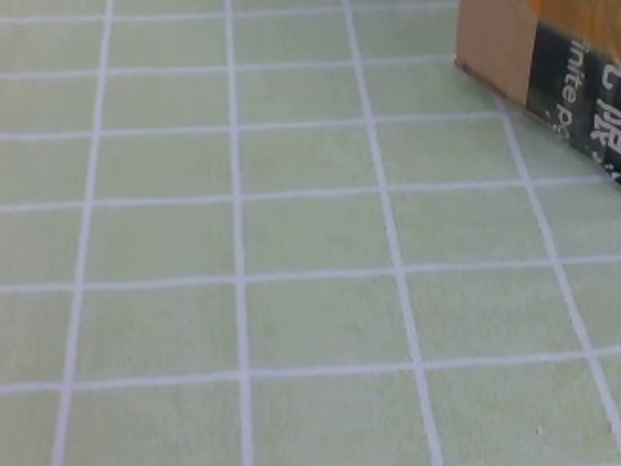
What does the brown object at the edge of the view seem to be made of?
Cardboard
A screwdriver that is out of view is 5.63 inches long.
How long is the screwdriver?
The screwdriver is 5.63 inches long.
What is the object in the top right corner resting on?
The cardboard box is resting on a pale green surface with a grid of white lines.
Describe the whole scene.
A pale green surface marked with a grid of whitish lines fills most of the view. Part of a brown box with a dark printed band and orange tape shows at the top right. The rest of the surface is mostly bare.
Camera distance of the point @ (97,364)? In centimeters, please. Number only.
32.6
